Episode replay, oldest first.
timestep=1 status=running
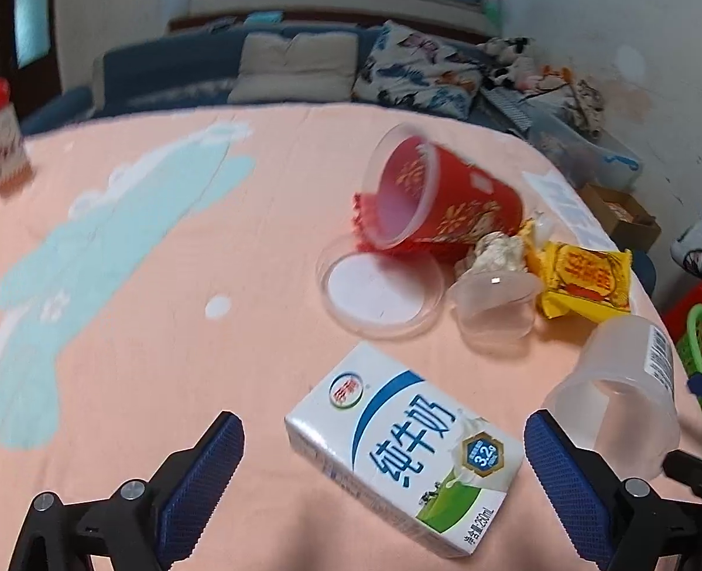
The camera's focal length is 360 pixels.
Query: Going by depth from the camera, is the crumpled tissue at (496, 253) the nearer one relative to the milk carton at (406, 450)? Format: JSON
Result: {"answer": false}
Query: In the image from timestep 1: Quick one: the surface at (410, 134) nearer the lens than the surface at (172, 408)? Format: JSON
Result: {"answer": false}
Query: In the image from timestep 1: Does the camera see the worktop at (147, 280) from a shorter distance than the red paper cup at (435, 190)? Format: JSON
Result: {"answer": false}
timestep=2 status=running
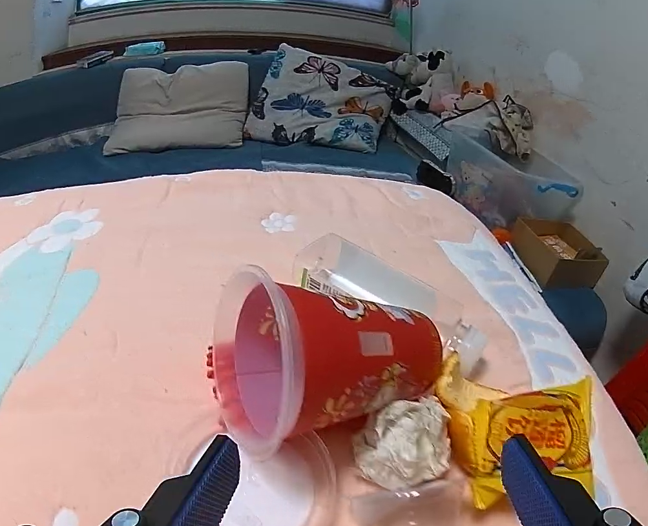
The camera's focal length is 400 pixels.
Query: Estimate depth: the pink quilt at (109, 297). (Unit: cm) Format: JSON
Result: {"answer_cm": 31.6}
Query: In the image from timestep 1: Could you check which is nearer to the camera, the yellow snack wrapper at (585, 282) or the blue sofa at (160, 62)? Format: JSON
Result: {"answer": "yellow snack wrapper"}
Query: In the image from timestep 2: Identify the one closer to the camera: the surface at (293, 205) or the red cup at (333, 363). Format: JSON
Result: {"answer": "red cup at (333, 363)"}
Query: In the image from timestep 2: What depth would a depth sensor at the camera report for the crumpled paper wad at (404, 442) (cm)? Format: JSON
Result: {"answer_cm": 17.9}
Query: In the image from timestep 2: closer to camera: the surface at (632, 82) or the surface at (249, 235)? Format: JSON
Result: {"answer": "surface at (249, 235)"}
